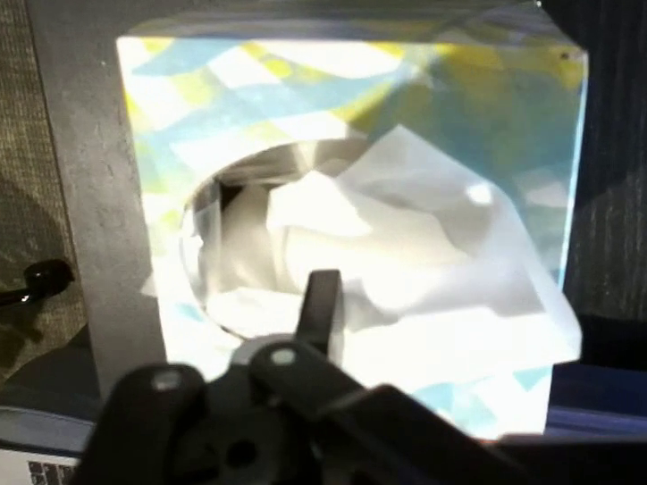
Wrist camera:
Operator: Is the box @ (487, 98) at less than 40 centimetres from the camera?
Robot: Yes.
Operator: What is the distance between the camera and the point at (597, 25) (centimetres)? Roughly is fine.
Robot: Approximately 24 centimetres.
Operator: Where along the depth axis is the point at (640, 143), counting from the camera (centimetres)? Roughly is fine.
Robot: Looks like 26 centimetres.
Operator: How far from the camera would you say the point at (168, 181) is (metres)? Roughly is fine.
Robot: Depth: 0.18 metres.
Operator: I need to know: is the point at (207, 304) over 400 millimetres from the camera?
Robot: No.
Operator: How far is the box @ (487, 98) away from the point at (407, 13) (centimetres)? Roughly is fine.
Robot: Roughly 6 centimetres.
